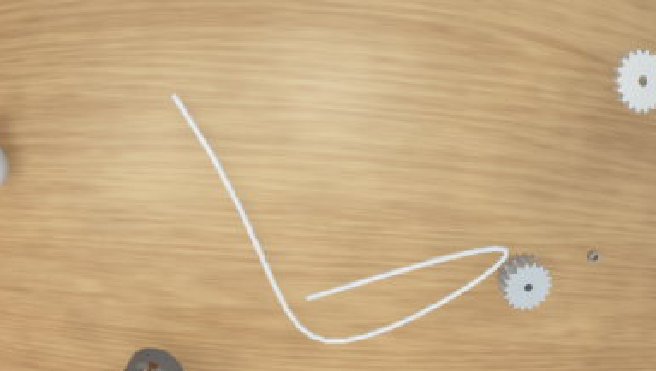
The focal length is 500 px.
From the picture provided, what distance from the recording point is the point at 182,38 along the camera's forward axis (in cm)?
34.0

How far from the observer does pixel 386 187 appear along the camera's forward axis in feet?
1.213

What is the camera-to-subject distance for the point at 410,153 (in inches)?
14.29

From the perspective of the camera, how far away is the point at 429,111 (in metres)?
0.355

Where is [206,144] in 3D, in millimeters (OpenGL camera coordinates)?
(-88, 31, -356)

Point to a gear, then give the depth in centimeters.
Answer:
[523, 281], 36.6 centimeters

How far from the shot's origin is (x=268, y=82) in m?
0.349

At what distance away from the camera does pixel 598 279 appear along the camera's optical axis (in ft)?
1.282

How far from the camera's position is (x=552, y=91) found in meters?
0.349

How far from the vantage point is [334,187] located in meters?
0.370
